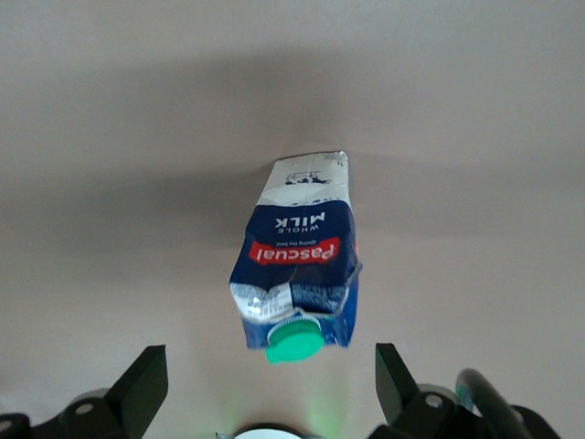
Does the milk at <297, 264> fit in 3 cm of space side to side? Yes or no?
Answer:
No.
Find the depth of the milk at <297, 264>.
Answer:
207 mm.
